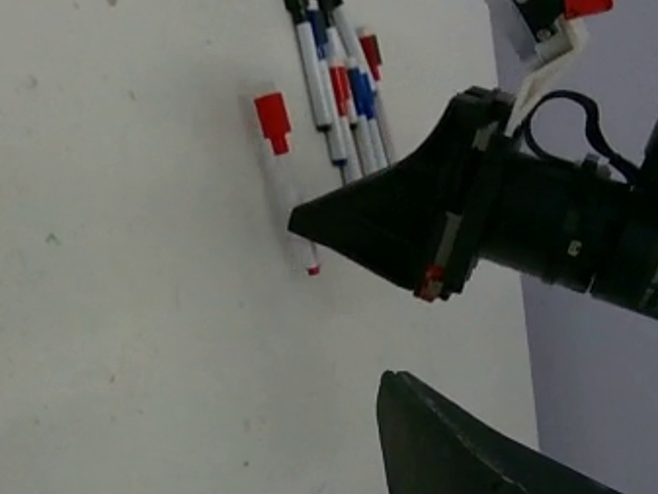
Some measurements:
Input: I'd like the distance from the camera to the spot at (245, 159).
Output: The spot at (245, 159) sits about 438 millimetres away.
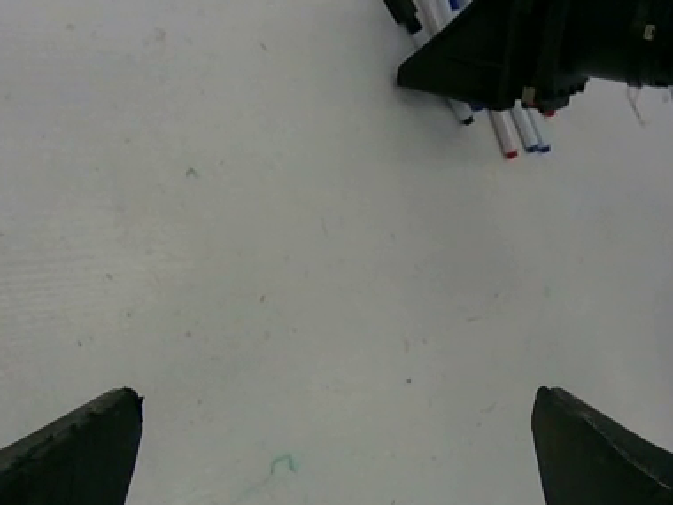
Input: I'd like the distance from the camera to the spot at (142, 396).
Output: The spot at (142, 396) sits about 300 millimetres away.
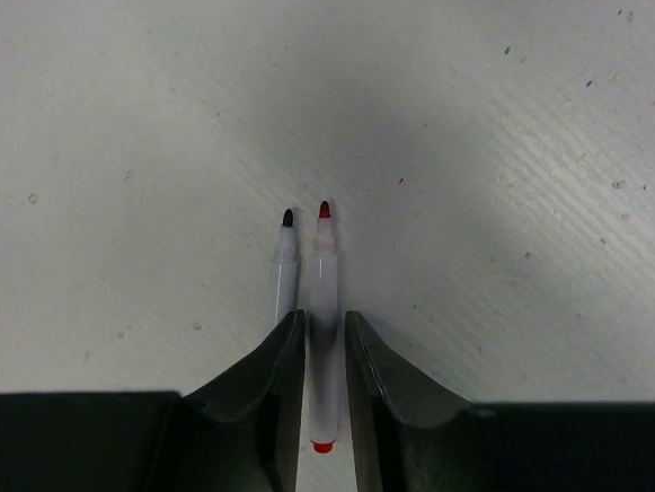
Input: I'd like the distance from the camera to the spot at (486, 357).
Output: The spot at (486, 357) sits about 143 millimetres away.
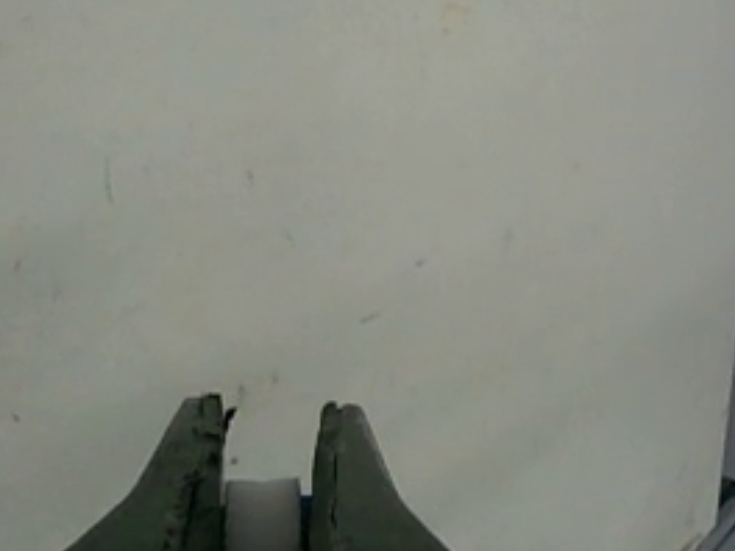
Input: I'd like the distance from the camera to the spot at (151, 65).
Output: The spot at (151, 65) sits about 271 millimetres away.
